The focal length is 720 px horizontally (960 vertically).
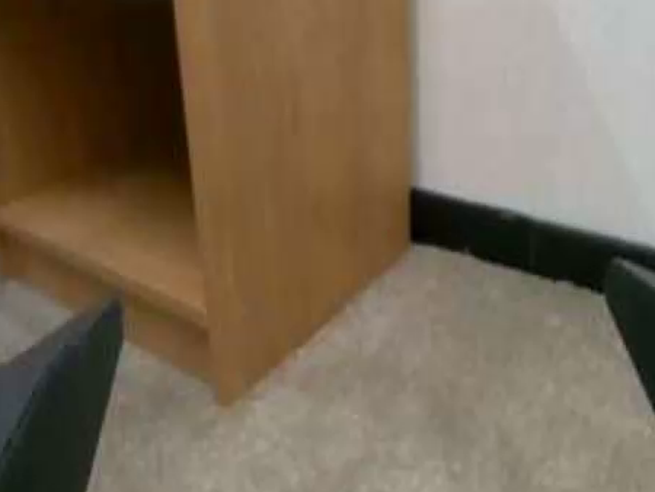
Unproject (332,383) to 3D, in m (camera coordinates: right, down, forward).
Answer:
(0.005, 0.093, 0.649)

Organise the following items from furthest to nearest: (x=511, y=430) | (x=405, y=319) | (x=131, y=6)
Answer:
(x=131, y=6), (x=405, y=319), (x=511, y=430)

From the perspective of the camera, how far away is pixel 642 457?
0.55 metres

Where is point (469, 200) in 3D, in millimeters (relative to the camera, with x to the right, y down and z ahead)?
(158, -38, 804)

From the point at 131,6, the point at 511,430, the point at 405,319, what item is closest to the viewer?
the point at 511,430

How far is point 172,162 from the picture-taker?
0.92 m

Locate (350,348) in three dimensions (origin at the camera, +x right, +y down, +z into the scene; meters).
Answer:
(0.021, 0.074, 0.689)

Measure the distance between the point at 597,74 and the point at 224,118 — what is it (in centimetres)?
35.7

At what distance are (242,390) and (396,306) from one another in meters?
0.19

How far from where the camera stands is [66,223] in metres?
0.79

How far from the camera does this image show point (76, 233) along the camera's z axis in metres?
0.77

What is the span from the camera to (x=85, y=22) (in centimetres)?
88.4

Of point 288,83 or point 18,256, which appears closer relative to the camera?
point 288,83

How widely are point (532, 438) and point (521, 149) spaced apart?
0.27m

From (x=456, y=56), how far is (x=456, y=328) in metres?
0.22

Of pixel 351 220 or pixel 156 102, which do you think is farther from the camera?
pixel 156 102

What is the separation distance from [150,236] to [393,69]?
0.29m

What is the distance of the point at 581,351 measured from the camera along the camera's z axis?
65.9 centimetres

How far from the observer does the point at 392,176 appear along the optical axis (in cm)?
79.0

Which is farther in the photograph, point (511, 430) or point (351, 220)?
point (351, 220)

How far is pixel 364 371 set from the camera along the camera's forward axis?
0.66m

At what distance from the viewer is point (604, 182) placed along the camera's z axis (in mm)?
708

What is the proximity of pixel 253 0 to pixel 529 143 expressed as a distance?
31.9cm
